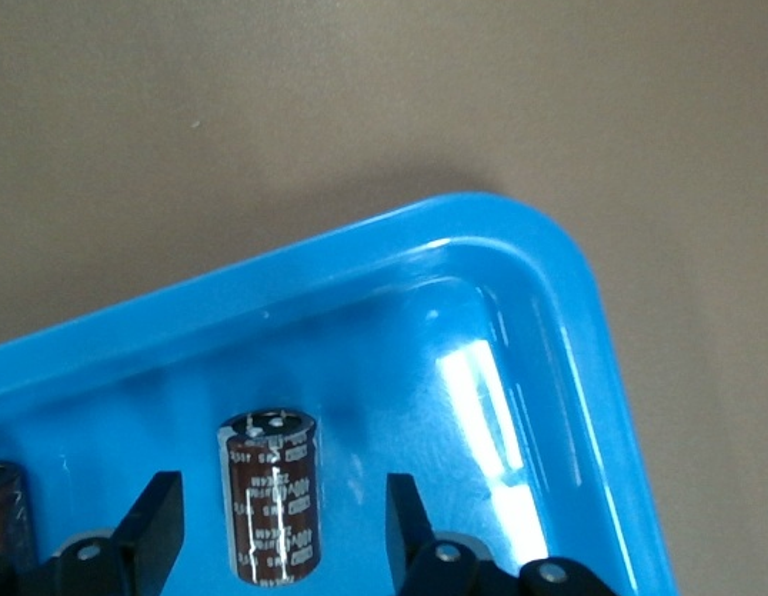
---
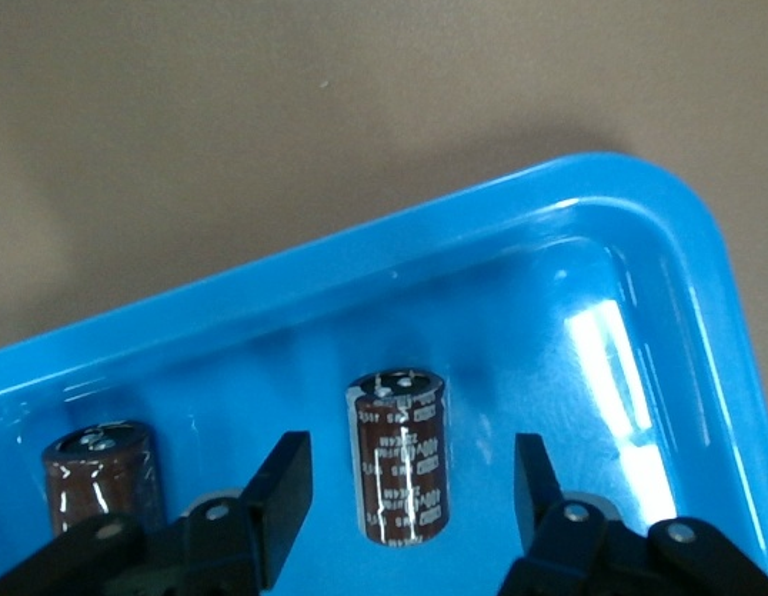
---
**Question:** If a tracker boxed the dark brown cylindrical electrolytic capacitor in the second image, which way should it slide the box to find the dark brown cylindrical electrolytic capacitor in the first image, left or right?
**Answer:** Left.

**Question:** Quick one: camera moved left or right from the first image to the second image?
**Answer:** Left.

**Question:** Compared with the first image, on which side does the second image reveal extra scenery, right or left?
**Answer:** Left.

